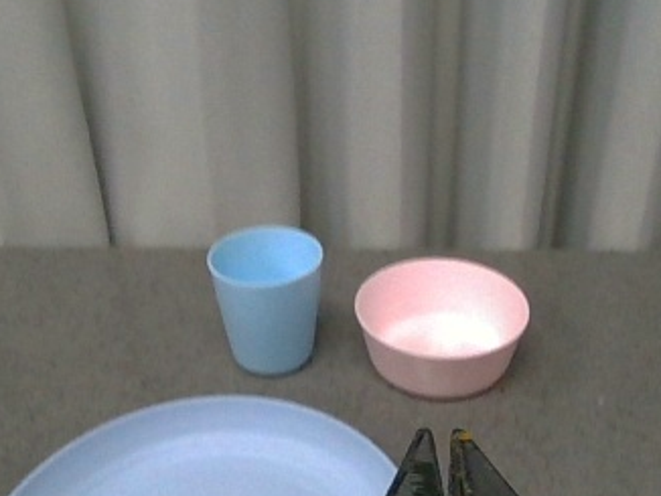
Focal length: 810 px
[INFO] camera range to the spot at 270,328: 53.4cm.
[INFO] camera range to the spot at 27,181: 69.4cm.
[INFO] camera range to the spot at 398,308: 60.0cm.
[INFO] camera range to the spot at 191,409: 48.9cm.
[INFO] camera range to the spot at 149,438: 48.1cm.
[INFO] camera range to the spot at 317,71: 67.4cm.
